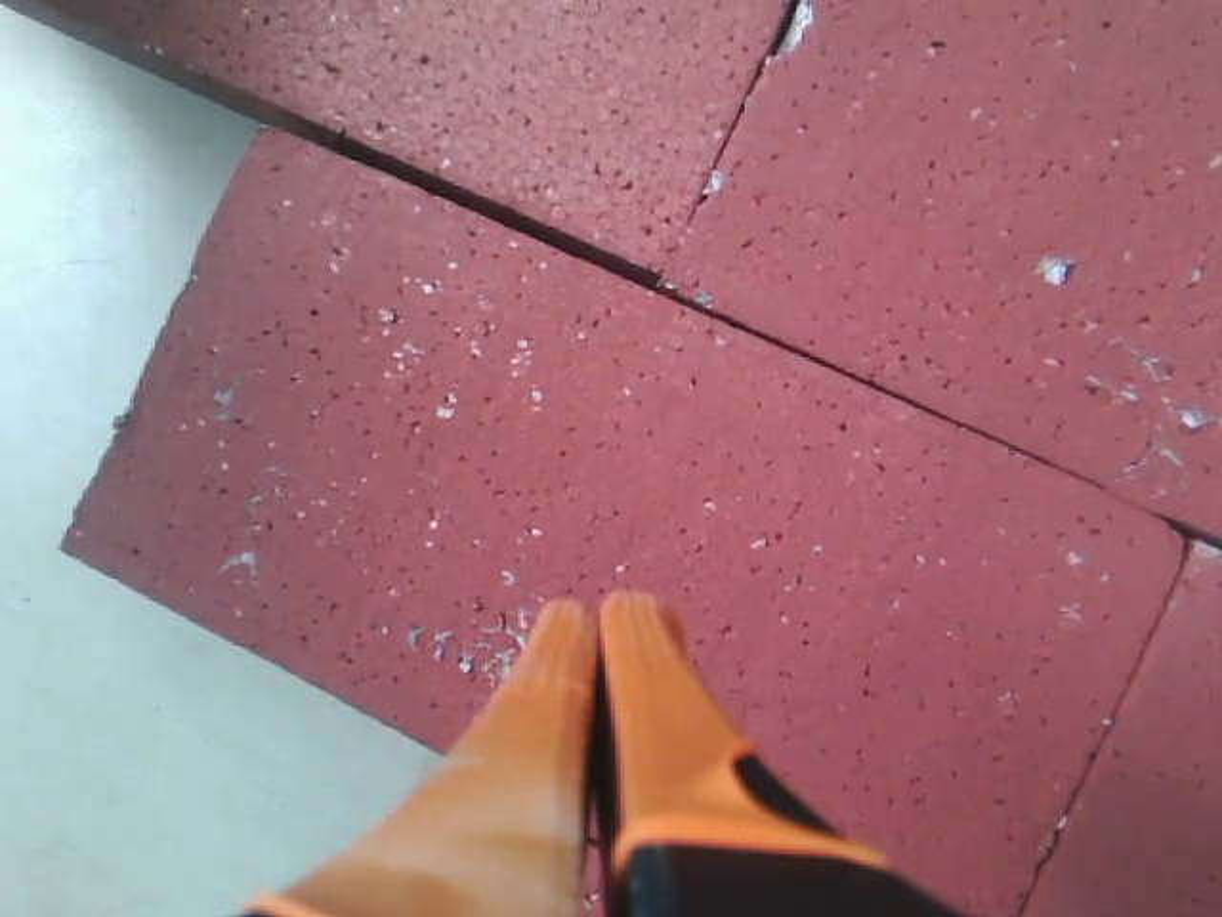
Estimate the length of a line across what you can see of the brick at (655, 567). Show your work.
Actual size ≈ 23.6 cm
Endpoints: (156, 347), (1086, 757)
Size in the image = √((1086 - 156)² + (757 - 347)²) = 1016 px
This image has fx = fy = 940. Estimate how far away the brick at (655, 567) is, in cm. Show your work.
Depth = focal length · actual size / size in the image = 940 · 23.6 / 1016 = 21.8 cm
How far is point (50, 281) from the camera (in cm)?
29.5
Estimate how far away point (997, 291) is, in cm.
21.0
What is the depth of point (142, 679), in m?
0.286
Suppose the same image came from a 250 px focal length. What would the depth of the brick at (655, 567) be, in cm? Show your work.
Depth = focal length · actual size / size in the image = 250 · 23.6 / 1016 = 5.8 cm
